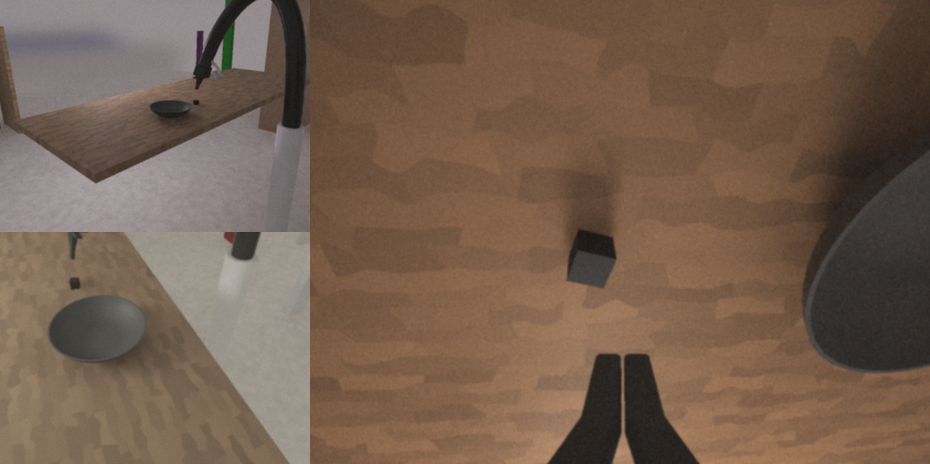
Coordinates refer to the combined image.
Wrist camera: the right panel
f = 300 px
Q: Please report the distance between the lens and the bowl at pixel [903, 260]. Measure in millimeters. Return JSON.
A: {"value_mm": 201}
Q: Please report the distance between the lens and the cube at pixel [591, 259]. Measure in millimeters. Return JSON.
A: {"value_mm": 152}
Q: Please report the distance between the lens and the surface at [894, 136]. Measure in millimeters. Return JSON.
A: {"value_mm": 155}
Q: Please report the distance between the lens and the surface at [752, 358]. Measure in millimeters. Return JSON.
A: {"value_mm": 251}
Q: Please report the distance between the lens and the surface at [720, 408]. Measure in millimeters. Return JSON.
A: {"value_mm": 290}
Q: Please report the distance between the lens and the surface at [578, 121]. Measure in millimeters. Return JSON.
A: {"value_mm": 134}
